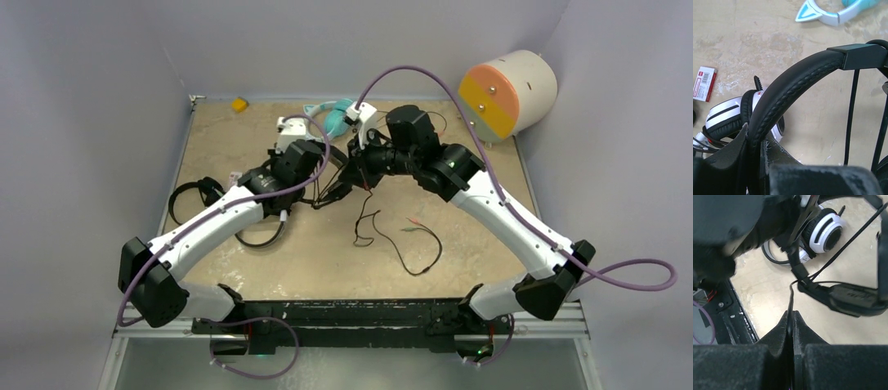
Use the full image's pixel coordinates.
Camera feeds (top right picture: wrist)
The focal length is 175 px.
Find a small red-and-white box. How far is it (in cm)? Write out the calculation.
Position in the image: (704, 83)
Edges: (699, 100), (709, 67)
Size in pixels = √((709 - 699)² + (100 - 67)²) = 34 px
Physical size ≈ 7.7 cm
Depth = focal length · physical size / size in pixels = 175 · 7.7 / 34 = 39.6 cm
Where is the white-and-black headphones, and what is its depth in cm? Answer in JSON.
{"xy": [722, 120], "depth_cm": 26.9}
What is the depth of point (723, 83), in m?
0.389
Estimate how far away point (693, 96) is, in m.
0.380
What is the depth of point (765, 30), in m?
0.393
